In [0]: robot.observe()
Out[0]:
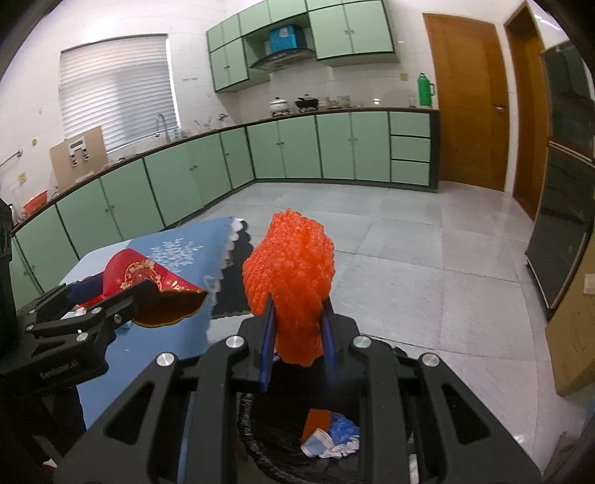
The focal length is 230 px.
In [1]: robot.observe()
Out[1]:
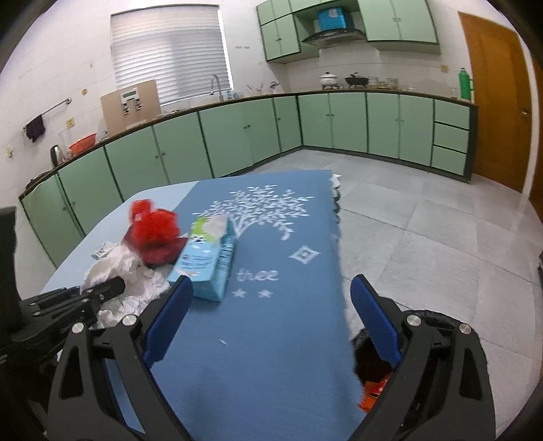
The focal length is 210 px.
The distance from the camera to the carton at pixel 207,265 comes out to 19.8 cm.
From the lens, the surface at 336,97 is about 192.8 cm away.
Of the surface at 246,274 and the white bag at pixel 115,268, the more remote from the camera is the surface at 246,274.
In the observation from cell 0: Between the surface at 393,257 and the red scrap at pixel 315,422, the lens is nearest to the red scrap at pixel 315,422.
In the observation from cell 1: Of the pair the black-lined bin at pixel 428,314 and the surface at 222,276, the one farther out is the black-lined bin at pixel 428,314.
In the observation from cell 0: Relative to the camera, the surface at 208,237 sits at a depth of 47.8 cm.
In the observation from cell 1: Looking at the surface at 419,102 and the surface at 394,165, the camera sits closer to the surface at 419,102.
